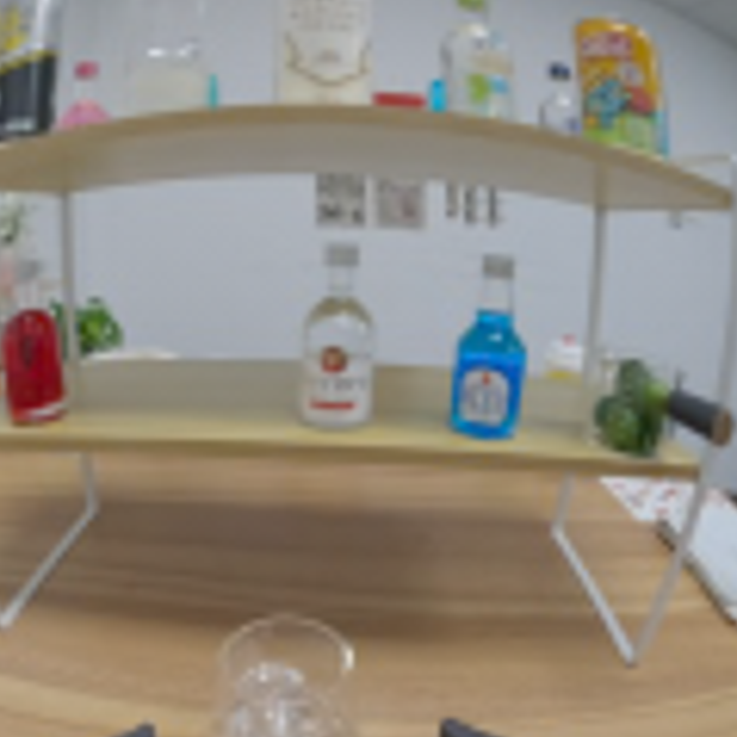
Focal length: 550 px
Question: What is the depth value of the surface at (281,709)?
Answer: Approximately 203 mm

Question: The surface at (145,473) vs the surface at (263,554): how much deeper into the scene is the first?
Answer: Approximately 143 mm

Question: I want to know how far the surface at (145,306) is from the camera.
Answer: Approximately 2055 mm

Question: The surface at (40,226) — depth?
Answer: Approximately 1617 mm

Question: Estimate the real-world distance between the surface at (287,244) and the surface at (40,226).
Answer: Approximately 927 mm

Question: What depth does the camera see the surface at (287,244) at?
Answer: Approximately 2044 mm

